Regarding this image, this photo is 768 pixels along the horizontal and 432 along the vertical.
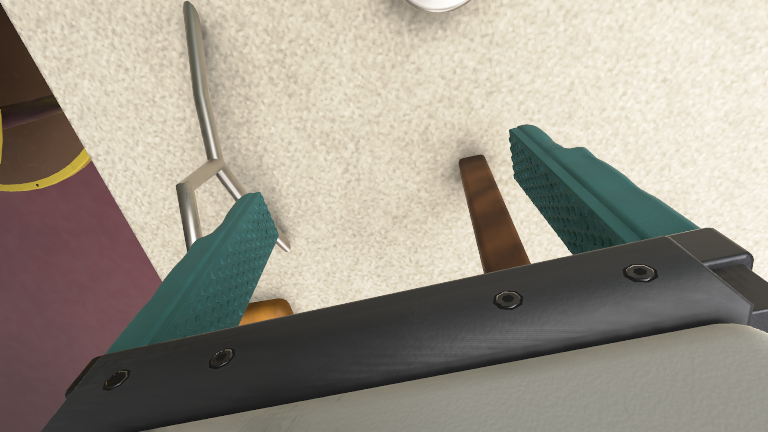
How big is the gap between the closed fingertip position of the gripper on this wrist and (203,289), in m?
0.090

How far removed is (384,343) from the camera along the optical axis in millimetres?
66

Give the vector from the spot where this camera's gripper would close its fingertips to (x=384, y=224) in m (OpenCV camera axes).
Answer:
(-0.001, 0.022, 0.223)

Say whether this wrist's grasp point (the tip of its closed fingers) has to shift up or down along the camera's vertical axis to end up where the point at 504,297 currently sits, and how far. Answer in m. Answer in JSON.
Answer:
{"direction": "down", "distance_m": 0.027}

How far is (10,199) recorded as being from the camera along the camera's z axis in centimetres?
134.6

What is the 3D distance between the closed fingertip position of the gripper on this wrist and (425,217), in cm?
22.0

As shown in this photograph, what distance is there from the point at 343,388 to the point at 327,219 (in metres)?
0.354

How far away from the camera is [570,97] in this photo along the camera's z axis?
342 millimetres

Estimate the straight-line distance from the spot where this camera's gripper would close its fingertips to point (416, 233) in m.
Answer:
0.229

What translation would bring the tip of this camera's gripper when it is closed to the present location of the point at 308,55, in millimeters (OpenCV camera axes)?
(-64, -119, 158)

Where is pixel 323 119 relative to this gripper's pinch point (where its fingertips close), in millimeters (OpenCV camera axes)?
(-55, -72, 181)

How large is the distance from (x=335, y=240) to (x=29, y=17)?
32.1 centimetres

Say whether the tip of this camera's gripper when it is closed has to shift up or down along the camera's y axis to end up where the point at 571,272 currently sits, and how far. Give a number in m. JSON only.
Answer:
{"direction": "down", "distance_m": 0.023}

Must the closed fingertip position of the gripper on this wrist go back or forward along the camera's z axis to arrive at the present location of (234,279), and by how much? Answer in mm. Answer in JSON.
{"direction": "back", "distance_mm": 41}

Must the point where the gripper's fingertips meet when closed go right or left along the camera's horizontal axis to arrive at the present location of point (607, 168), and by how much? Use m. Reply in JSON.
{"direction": "right", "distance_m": 0.063}

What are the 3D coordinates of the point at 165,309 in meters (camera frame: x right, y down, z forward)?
(-0.060, 0.026, 0.114)

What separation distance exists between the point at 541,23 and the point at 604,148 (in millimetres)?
120

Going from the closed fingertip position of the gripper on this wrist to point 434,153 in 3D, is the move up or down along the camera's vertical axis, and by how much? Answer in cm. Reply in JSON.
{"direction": "up", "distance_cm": 4.2}

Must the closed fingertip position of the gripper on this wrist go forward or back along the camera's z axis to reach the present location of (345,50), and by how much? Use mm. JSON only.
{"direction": "forward", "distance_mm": 154}

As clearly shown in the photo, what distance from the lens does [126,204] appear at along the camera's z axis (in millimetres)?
421
